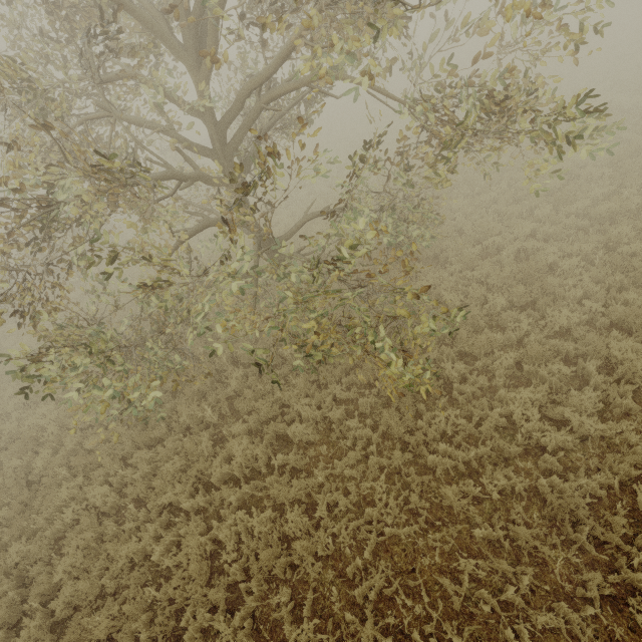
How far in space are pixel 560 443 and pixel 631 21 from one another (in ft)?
113

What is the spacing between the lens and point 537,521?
4793 mm

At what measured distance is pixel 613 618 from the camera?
4238mm

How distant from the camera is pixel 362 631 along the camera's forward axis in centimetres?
464

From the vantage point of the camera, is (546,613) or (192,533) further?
(192,533)

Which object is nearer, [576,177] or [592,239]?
[592,239]

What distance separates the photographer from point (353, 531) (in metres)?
5.75

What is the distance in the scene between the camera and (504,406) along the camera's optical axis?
6.25 meters

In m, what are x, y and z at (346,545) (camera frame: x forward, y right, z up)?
(5.60, 0.45, -3.91)

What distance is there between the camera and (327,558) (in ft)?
18.3

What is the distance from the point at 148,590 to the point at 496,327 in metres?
9.11

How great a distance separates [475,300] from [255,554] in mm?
7578

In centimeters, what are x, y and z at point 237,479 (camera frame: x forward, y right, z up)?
(702, -183, -347)

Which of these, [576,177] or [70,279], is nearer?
[576,177]

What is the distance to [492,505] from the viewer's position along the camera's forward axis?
5473mm

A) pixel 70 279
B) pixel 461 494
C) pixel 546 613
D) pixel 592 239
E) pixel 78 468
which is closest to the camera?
pixel 546 613

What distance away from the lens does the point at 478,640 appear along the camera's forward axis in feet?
14.5

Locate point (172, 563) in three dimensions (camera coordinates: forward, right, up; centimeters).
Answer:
(602, -279, -454)

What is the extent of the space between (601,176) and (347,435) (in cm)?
1266

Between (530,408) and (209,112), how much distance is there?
828 cm

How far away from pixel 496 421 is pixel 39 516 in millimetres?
10490

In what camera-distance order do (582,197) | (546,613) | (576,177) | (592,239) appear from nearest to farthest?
(546,613) < (592,239) < (582,197) < (576,177)

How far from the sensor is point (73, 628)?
540 centimetres
